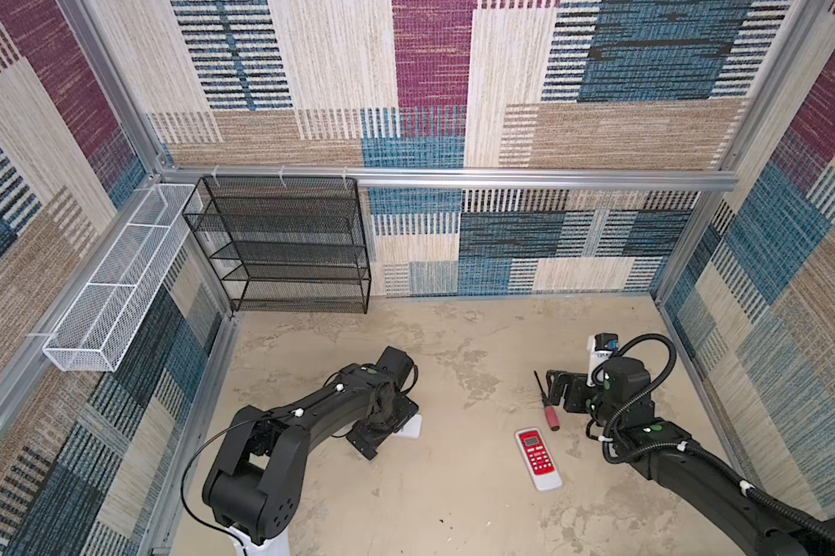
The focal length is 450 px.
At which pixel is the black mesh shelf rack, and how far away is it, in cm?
(275, 244), 112.5 cm
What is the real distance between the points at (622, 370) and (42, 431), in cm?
86.3
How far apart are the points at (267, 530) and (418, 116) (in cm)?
77.5
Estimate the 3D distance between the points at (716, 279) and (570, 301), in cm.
33.8
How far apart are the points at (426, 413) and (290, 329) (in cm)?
44.5
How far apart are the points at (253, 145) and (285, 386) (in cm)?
52.4
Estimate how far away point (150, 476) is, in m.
0.92
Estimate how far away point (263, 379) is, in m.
1.08
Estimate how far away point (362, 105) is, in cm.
87.1
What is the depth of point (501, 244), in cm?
115.3
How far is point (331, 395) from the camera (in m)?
0.61
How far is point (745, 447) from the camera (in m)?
0.96
